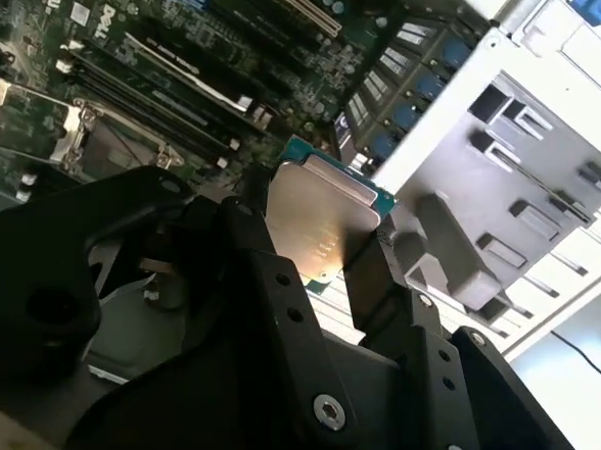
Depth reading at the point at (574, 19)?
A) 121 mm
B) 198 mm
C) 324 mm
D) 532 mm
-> B) 198 mm
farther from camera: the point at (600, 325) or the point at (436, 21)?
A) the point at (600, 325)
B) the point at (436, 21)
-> A) the point at (600, 325)
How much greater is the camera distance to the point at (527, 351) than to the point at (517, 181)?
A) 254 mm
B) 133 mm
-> B) 133 mm
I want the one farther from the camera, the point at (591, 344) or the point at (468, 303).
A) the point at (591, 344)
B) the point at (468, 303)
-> A) the point at (591, 344)
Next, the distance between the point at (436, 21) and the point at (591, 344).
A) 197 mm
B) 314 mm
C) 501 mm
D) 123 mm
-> C) 501 mm
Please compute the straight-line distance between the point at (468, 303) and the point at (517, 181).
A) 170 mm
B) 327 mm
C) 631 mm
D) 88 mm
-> A) 170 mm
